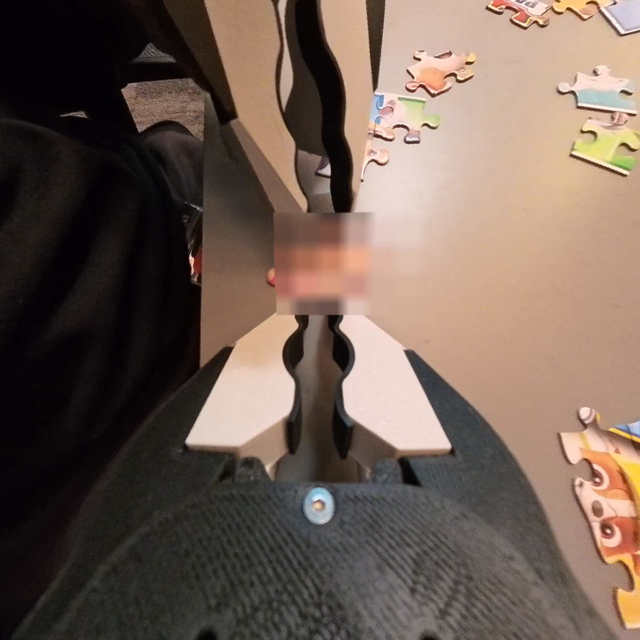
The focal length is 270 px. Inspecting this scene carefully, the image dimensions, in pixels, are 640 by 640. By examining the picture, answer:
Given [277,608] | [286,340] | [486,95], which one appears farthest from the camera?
[486,95]

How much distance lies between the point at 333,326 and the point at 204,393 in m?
0.07

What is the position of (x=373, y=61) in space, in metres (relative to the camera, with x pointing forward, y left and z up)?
(0.120, -0.024, 0.116)

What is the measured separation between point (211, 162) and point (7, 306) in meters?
0.14

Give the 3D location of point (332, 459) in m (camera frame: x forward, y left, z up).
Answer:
(0.134, -0.006, -0.070)

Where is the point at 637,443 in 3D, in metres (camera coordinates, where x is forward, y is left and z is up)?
(0.132, -0.156, -0.060)

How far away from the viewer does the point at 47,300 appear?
140 millimetres

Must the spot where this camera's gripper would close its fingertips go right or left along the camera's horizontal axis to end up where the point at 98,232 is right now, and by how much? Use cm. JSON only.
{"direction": "left", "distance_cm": 13.0}

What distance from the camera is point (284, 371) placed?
84mm

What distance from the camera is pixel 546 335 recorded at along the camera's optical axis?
5.80 inches

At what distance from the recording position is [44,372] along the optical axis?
0.14 meters

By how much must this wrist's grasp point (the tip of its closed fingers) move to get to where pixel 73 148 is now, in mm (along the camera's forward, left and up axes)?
(1, 141, 83)

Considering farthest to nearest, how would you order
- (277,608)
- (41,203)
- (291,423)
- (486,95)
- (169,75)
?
(169,75) > (486,95) > (41,203) > (291,423) > (277,608)

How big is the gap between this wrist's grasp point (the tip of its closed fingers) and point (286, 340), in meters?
0.06

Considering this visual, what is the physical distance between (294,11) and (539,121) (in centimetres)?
17.6

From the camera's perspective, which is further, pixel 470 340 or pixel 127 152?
pixel 127 152

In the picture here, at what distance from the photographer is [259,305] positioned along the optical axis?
15.7cm

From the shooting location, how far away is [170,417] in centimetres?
7.0

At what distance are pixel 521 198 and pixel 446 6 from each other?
7.29 inches

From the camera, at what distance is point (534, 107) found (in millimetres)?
189

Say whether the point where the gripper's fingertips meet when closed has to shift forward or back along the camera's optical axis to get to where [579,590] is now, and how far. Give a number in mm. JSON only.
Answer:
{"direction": "back", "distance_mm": 109}

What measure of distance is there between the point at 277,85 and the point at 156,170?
16.7cm

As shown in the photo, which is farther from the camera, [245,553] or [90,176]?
[90,176]

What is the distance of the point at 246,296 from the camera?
6.24 inches

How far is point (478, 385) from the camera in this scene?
0.14 metres
